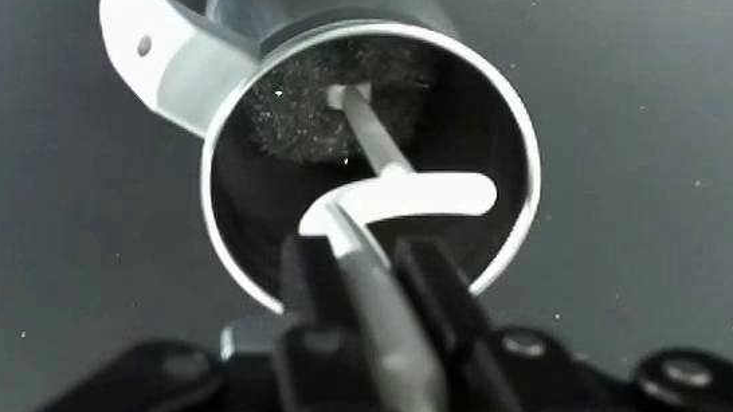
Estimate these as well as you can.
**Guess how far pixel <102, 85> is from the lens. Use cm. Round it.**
~47 cm.

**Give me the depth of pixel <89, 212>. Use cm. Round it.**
~49 cm.

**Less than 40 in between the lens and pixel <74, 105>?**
Yes.

